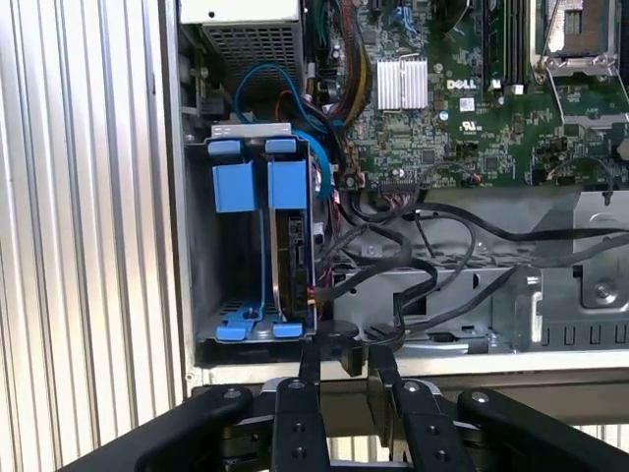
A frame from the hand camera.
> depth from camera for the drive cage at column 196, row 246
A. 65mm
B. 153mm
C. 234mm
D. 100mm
C
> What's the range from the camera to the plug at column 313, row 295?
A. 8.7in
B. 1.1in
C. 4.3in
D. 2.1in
A
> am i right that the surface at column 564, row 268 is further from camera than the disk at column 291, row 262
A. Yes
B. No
A
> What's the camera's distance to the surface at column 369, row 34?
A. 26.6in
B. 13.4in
B
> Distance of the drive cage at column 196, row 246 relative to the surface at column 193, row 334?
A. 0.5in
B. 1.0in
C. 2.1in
C
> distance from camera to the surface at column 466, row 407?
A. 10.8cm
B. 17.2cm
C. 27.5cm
A
